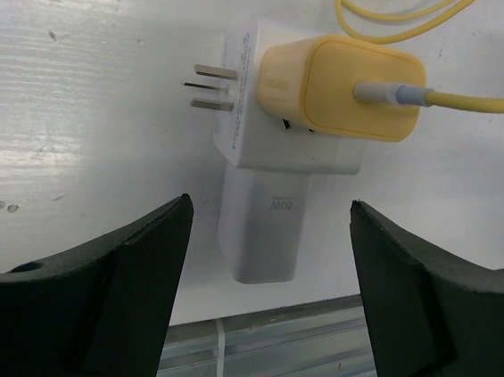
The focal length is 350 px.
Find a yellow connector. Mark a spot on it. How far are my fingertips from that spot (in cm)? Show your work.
Where the fingertips would meet: at (270, 206), depth ≈ 14.9 cm
Yellow connector: at (308, 77), depth ≈ 9.8 cm
Forward = object depth - fingertip depth = 9.8 - 14.9 = -5.1 cm
Right of the fingertips ≈ 1.3 cm
Down from the fingertips ≈ -4.2 cm
Straight-line distance = √(forward² + right² + down²) = √((-5.1)² + 1.3² + (-4.2)²) = 6.7 cm
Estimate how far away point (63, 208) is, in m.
0.175
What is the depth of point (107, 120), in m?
0.171
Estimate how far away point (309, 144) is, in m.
0.148
